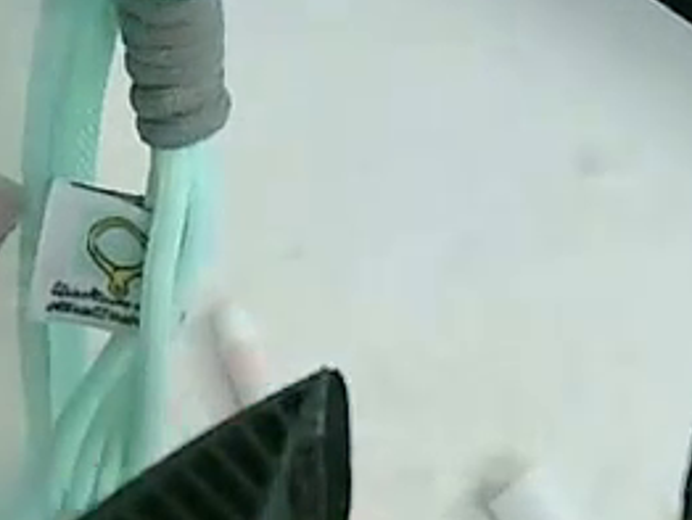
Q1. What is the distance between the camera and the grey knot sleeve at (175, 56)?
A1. 7.4 inches.

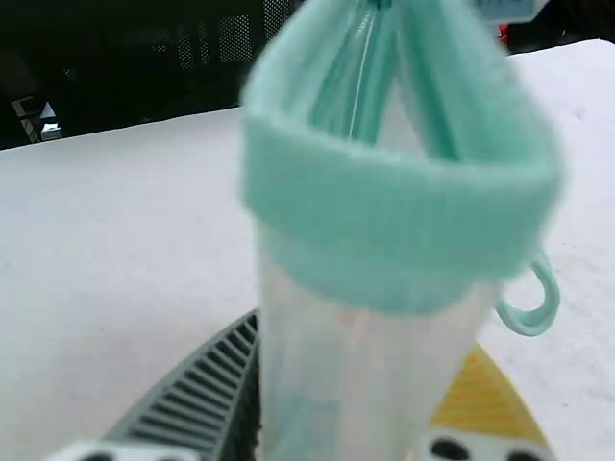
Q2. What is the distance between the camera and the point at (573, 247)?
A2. 13.0 inches.

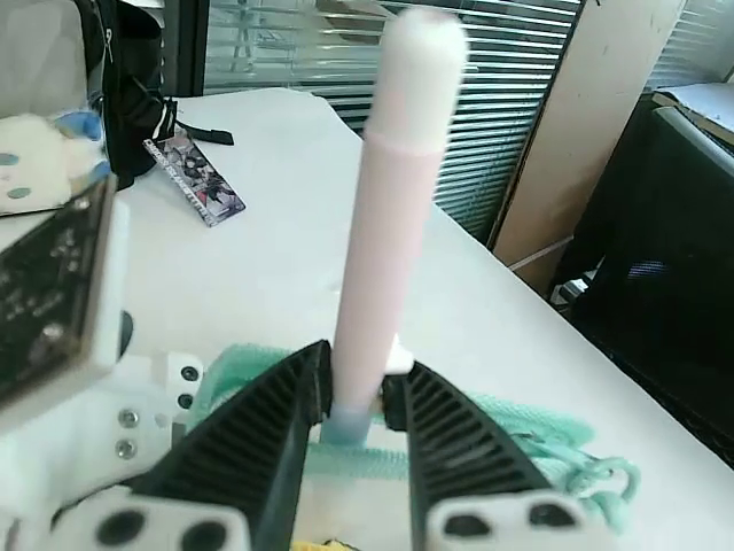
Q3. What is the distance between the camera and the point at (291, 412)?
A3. 4.2 inches.

